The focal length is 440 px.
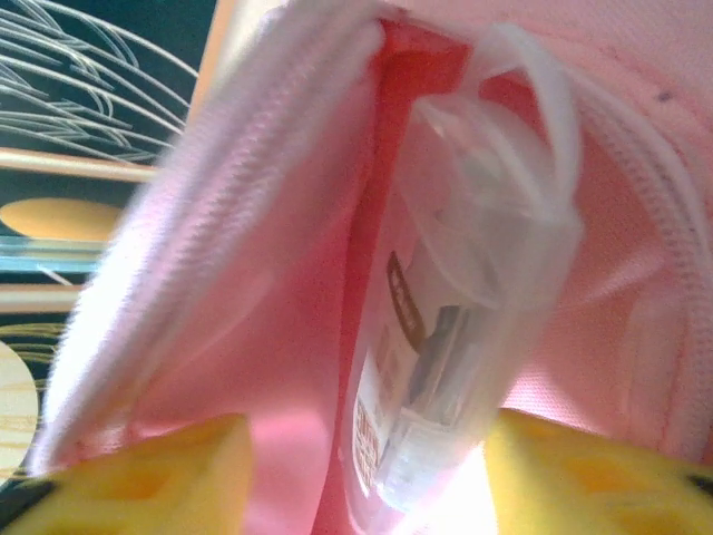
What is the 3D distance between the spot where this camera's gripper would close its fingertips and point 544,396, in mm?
41

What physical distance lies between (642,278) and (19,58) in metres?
0.485

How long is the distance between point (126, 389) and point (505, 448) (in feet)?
0.213

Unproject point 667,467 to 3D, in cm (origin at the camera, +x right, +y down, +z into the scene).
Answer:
(4.6, 2.9, 6.5)

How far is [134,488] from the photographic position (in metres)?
0.064

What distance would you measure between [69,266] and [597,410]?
82.2 cm

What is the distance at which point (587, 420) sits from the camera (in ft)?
0.301

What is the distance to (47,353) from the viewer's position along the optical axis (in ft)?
2.229

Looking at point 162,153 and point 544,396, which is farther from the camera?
point 162,153

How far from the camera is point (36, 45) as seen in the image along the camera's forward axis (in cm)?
36.2

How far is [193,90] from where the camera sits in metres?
0.433

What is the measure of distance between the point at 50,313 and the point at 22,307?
3.9 centimetres

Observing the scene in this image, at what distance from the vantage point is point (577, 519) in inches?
2.13

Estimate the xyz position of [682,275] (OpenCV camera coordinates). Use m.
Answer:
(0.056, 0.001, 0.075)

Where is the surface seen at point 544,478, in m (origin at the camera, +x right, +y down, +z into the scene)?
(0.027, 0.030, 0.063)

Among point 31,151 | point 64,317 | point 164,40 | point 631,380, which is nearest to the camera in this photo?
point 631,380

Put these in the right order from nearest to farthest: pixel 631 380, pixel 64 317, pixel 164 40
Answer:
pixel 631 380
pixel 164 40
pixel 64 317

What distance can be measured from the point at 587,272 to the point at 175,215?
78mm

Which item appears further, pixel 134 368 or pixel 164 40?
pixel 164 40

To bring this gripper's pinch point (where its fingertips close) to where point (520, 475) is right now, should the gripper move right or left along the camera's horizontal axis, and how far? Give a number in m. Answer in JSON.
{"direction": "right", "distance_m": 0.024}

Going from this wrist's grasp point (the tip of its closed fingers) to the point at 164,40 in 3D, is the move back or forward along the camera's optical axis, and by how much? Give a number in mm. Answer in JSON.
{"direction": "forward", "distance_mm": 280}

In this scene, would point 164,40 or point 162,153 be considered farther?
point 162,153

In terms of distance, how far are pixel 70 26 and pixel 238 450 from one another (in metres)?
0.410

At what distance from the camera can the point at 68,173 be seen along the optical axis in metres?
0.537

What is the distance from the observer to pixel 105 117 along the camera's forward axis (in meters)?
0.453

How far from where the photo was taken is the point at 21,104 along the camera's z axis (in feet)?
1.386

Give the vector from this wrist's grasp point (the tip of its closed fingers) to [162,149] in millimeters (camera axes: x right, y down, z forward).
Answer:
(-231, -179, 424)
